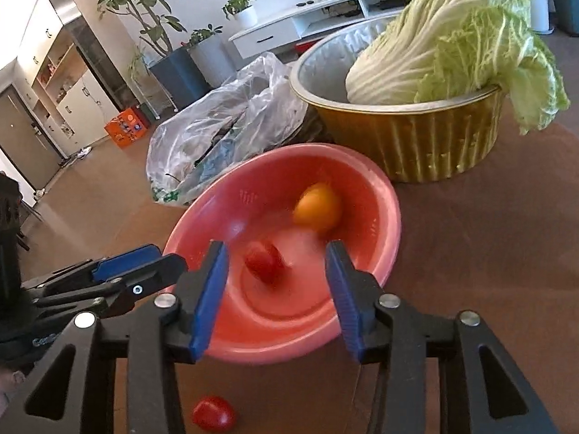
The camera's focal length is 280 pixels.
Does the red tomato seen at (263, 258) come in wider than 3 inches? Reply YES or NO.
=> NO.
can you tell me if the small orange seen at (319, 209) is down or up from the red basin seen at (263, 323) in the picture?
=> Up.
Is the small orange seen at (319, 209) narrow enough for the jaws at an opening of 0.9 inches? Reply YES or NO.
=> NO.
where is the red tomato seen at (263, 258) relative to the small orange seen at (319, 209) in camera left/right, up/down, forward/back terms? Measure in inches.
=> Left by 1.8 inches; down by 1.6 inches; back by 0.3 inches.
